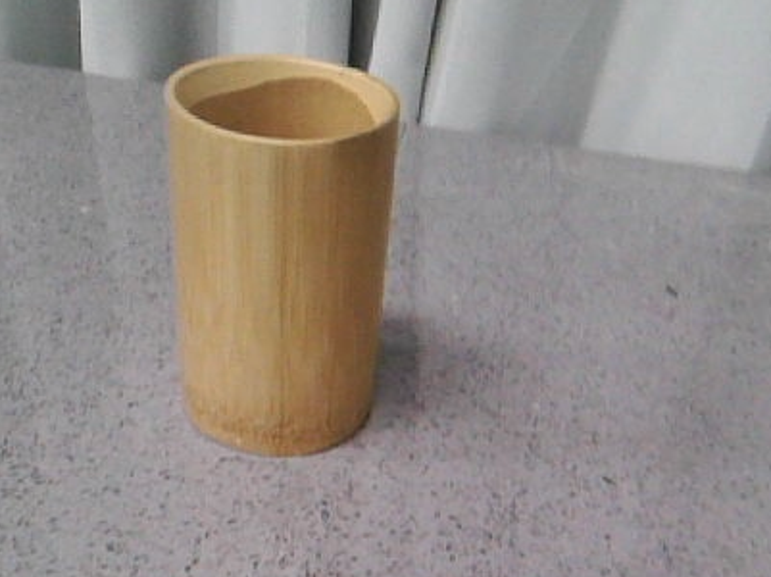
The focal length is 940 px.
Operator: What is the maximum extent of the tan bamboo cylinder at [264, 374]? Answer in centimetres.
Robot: about 15.2 cm
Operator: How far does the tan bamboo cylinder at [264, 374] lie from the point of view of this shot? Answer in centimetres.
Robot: about 34.9 cm
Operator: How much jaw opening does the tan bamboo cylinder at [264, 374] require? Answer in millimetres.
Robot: about 74 mm
